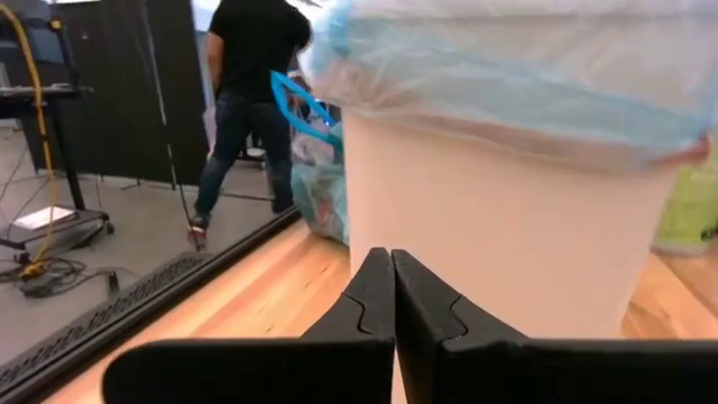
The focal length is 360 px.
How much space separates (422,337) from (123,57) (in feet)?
12.03

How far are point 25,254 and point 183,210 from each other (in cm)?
98.5

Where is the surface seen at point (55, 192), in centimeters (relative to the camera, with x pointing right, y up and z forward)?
(-237.3, 10.2, 278.1)

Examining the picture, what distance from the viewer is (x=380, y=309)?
6.8 centimetres

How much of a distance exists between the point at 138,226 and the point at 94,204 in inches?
26.75

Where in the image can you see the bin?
(494, 225)

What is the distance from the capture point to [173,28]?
2.85m

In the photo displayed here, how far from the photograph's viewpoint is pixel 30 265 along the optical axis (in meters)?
2.03

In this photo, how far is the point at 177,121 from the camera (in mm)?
3115

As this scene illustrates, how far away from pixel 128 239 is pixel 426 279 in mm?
2795

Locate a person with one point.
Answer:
[252,67]

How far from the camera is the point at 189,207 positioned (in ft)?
9.67

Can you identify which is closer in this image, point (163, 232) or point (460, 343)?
point (460, 343)

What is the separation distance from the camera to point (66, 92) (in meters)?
2.24

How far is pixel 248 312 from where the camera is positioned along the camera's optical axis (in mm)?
399

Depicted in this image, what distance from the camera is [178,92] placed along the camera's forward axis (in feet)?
9.91

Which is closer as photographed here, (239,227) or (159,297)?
(159,297)

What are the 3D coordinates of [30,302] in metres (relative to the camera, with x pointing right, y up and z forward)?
(-1.622, -0.474, 1.760)

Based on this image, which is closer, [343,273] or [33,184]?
[343,273]
